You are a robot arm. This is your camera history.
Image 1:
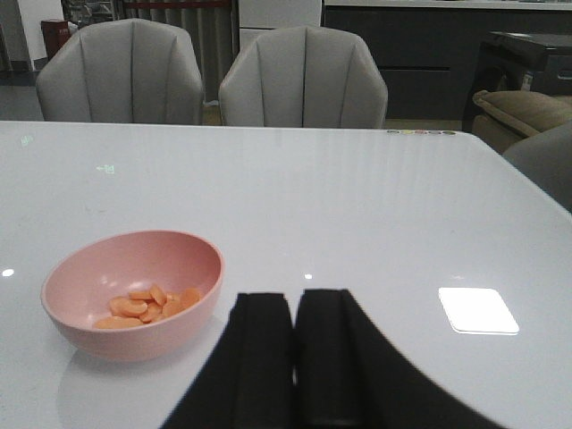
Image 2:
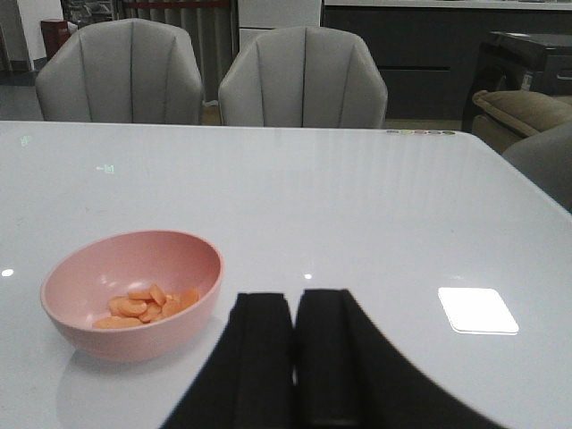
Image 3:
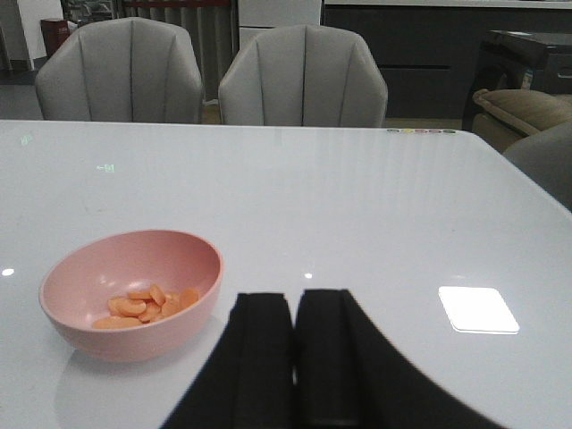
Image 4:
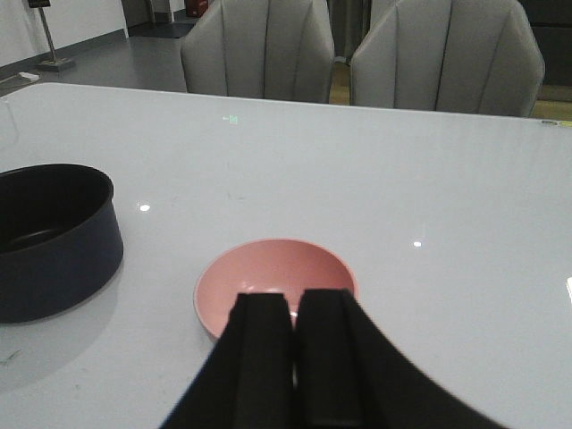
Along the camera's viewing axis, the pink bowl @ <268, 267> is 42.0 centimeters out.
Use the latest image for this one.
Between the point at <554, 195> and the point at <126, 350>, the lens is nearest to the point at <126, 350>.
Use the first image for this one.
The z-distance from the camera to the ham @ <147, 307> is 38.2 centimeters.
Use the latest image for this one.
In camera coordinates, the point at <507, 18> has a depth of 111.3 centimeters.
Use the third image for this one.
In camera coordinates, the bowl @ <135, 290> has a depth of 39.4 centimeters.
